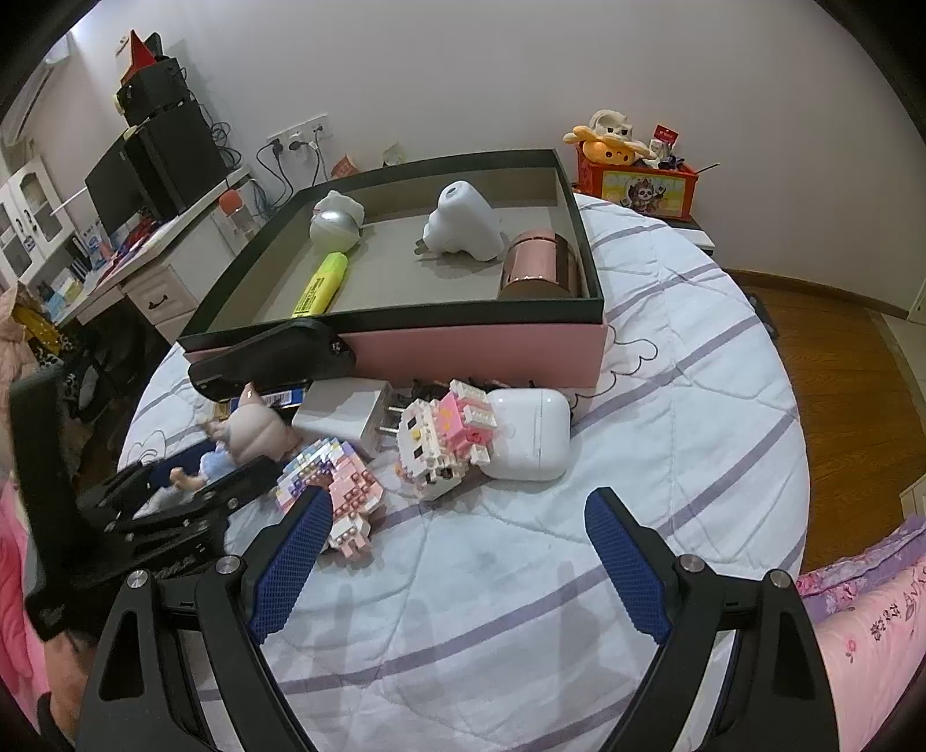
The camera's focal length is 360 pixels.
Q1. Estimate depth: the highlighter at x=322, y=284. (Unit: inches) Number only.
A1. 10.1

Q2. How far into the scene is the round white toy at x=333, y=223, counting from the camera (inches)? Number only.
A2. 10.8

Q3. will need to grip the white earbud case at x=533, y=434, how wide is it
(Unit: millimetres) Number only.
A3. 35

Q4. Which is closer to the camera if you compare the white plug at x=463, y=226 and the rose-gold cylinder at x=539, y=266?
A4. rose-gold cylinder

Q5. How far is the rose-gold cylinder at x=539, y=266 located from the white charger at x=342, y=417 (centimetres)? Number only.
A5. 13.1

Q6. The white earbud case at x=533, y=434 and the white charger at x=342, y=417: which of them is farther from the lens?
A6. white charger

